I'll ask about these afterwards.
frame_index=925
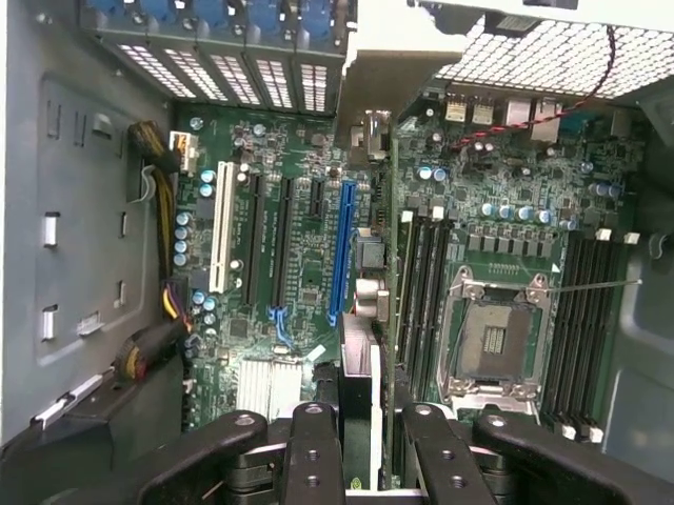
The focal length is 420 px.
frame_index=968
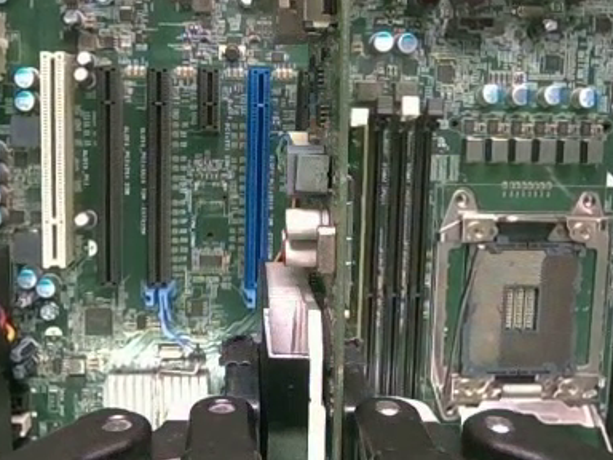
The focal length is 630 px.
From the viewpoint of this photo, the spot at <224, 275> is 26.8cm away.
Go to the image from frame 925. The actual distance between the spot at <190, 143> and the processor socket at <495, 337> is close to 24.5cm.
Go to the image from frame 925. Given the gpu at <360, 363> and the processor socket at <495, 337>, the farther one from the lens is the processor socket.
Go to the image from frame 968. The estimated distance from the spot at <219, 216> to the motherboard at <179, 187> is 2.1cm.
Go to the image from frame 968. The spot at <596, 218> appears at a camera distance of 27.9cm.
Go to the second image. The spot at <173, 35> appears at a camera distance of 24.8cm.
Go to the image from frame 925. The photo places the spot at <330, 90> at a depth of 22.0cm.
